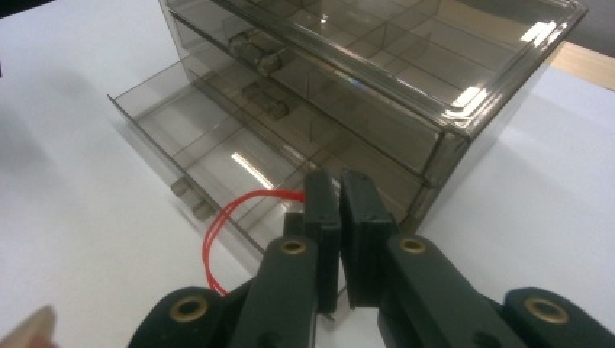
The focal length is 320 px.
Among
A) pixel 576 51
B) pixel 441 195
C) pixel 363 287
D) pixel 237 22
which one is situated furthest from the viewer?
pixel 576 51

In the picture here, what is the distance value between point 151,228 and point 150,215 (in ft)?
0.035

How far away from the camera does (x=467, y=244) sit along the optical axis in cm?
19.6

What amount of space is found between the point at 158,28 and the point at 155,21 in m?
0.017

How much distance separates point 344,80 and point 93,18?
0.378m

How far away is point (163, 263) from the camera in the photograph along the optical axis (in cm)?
19.5

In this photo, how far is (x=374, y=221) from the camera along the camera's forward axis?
7.3cm

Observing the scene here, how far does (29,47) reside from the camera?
334 millimetres

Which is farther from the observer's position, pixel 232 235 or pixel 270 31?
pixel 232 235

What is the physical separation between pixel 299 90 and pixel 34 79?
29.5 centimetres

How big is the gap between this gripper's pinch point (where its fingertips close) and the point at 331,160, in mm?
81

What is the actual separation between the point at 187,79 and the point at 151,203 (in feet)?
0.392

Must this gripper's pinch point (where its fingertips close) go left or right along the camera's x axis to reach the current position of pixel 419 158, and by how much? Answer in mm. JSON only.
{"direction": "right", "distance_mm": 39}

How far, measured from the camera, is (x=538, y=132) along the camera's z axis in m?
0.248

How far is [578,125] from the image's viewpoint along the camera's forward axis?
252 millimetres

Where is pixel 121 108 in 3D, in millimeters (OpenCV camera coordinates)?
(-138, -49, 232)

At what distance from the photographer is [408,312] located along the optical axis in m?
0.059

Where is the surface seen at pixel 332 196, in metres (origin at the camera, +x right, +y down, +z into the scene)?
(0.007, 0.006, 0.086)

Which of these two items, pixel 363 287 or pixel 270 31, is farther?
pixel 270 31

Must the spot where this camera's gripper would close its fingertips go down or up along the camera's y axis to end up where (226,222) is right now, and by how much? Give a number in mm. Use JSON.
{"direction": "down", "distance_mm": 26}

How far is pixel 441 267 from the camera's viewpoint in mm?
62

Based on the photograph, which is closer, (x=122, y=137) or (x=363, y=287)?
(x=363, y=287)

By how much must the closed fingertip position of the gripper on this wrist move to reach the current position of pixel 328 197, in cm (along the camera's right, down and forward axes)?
(-0.3, 0.0, -2.7)

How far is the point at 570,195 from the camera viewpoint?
21.4 centimetres

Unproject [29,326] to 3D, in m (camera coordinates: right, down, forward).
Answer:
(-0.154, 0.085, 0.174)

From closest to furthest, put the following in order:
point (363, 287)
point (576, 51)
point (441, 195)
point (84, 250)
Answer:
1. point (363, 287)
2. point (441, 195)
3. point (84, 250)
4. point (576, 51)

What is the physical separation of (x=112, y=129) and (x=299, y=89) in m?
0.184
